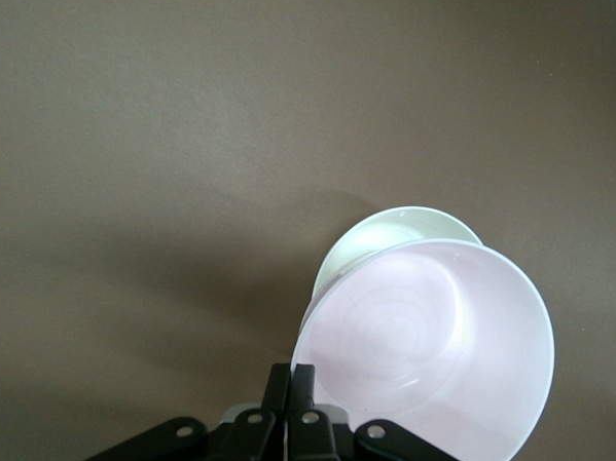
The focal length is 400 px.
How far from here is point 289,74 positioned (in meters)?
0.258

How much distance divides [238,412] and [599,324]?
324 mm

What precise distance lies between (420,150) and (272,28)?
12.6cm

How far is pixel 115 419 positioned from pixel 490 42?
1.186 ft

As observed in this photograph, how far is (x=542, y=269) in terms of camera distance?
0.997 feet

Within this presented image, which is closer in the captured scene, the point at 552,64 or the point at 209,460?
the point at 209,460

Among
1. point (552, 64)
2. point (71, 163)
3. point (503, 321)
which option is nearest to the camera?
point (503, 321)

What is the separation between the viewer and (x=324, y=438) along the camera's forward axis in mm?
106

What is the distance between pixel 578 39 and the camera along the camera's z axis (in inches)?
11.42

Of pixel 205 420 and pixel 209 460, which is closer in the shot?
pixel 209 460

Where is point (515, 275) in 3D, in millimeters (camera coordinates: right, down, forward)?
(82, 18, 155)

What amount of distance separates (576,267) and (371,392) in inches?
8.60

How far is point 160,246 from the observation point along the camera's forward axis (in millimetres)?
254

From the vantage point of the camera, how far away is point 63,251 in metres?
0.244

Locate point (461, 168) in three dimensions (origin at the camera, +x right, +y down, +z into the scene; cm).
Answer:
(11.0, -4.4, 28.4)

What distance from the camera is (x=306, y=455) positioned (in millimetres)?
94

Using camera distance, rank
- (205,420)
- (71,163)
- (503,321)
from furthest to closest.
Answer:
(205,420)
(71,163)
(503,321)

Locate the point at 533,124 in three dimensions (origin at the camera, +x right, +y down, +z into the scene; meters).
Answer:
(0.167, -0.078, 0.291)

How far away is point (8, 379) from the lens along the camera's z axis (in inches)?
9.64

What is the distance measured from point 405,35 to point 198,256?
0.202m

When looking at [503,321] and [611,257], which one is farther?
[611,257]

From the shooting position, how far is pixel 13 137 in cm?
23.4

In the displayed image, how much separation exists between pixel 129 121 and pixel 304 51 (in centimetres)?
11.8
